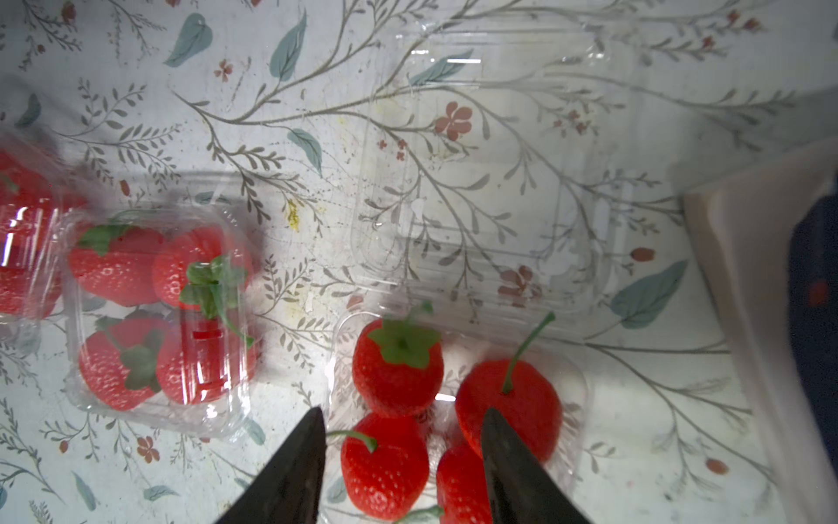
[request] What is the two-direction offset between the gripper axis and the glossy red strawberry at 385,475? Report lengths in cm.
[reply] 0.9 to the left, then 3.8 down
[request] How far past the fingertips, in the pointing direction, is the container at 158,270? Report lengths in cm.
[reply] 4.9
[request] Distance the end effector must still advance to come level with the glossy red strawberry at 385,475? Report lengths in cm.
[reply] 0.6
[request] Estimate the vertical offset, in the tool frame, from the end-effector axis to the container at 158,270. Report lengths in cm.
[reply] 2.6 up
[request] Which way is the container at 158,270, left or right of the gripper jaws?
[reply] left
